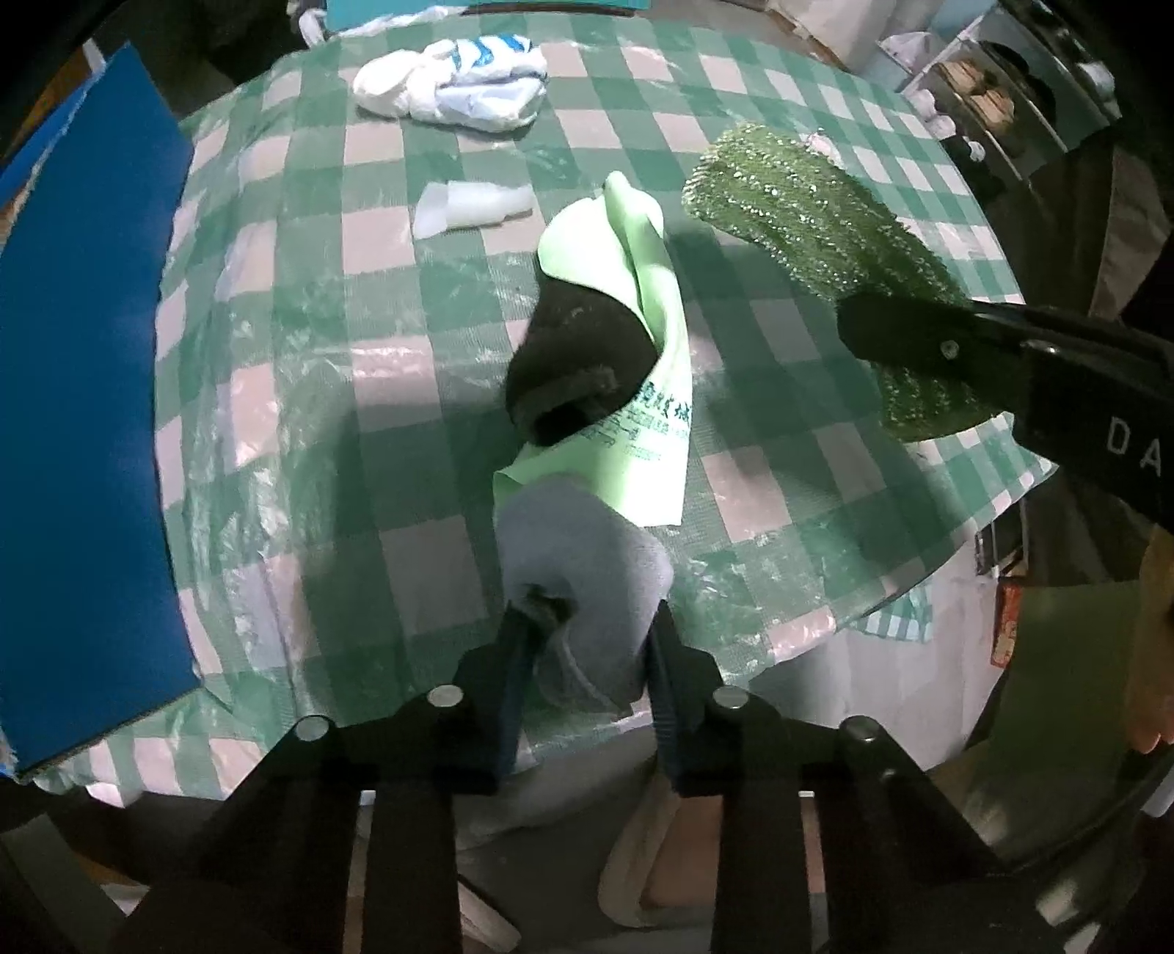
[INFO] the grey sock @ 580,571 grasp width: 3.7 cm
[INFO] closer one (the green cloth @ 605,243, the grey sock @ 580,571): the grey sock
[INFO] dist the grey sock @ 580,571 to the green cloth @ 605,243: 12.2 cm
